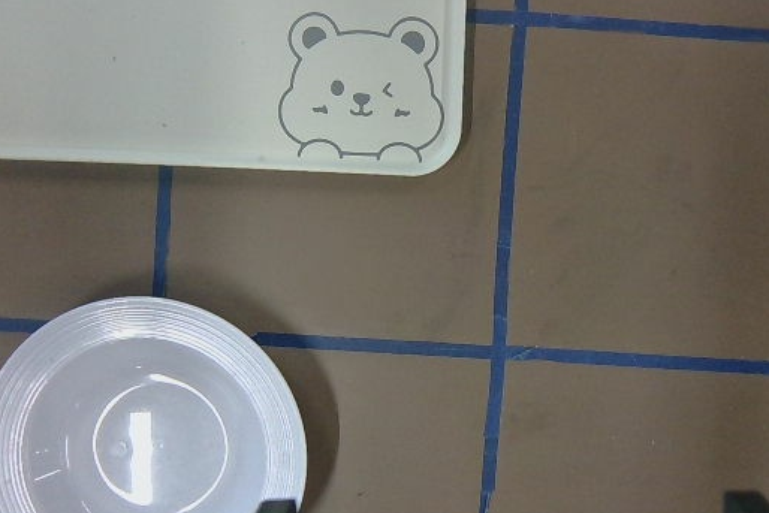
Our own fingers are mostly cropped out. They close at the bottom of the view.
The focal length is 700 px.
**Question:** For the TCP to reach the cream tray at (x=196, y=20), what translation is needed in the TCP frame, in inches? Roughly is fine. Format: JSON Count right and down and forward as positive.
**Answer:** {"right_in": -8, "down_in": -7, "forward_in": 14}

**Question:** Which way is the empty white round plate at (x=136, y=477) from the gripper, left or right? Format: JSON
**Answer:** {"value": "left"}

